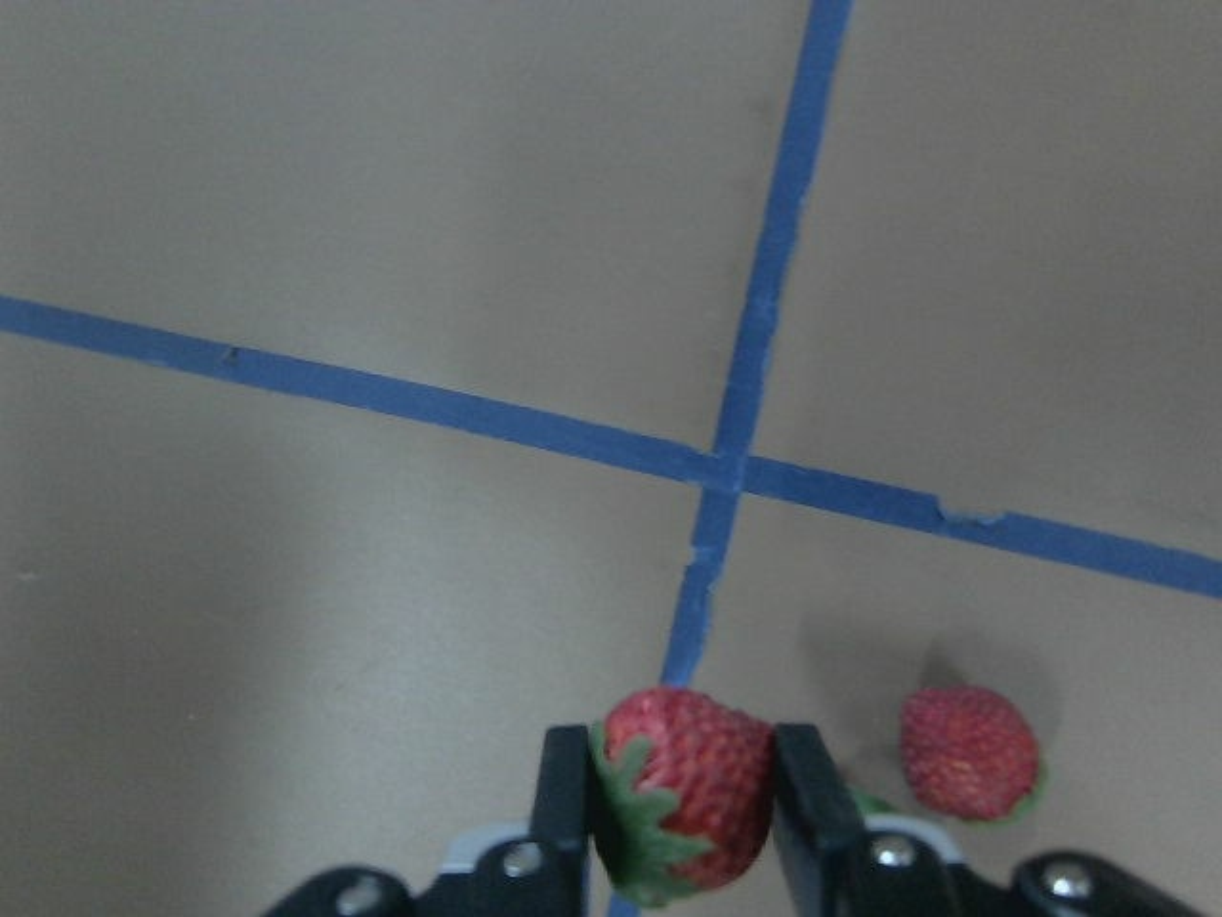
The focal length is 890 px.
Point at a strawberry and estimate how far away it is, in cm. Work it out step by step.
Location: (680, 759)
Endpoints: (604, 796), (770, 796)
Size in the image = 770 − 604 = 166 px
Real size ≈ 2.7 cm
Distance from the camera = focal length × real size / size in the image = 890 × 2.7 / 166 = 14.5 cm
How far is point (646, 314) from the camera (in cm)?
22.8
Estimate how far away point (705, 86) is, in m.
0.22
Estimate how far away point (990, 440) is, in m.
0.22
